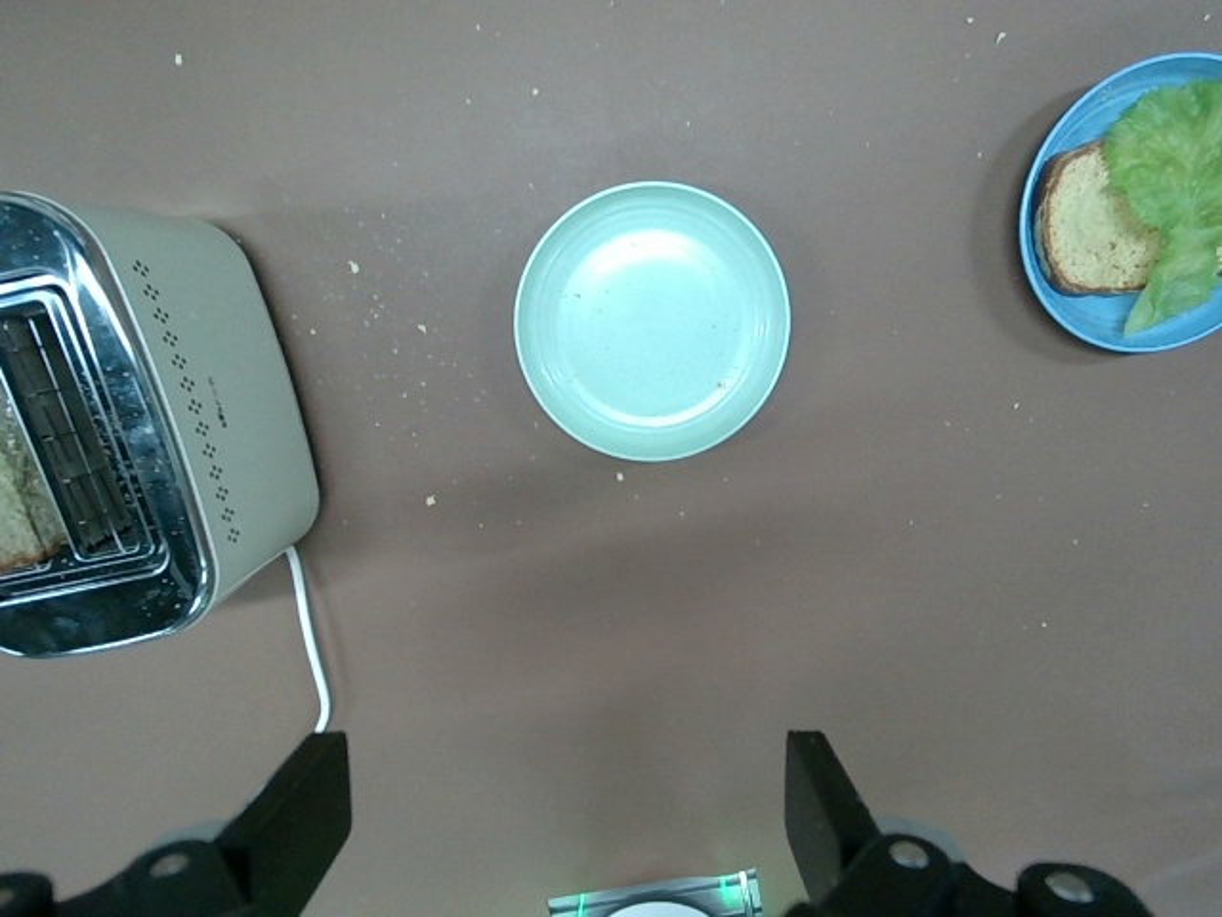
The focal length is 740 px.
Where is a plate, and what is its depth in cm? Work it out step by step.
Position in the image: (652, 316)
Edge pixels: (652, 182), (652, 459)
Span in the image = 459 - 182 = 277 px
Actual span ≈ 19.8 cm
Depth = focal length · actual span / span in the image = 740 · 19.8 / 277 = 52.9 cm
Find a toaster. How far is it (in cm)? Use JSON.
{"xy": [159, 478], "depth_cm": 39.7}
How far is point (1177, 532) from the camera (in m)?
0.59
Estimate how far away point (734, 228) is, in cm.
52.2
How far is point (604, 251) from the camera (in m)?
0.54
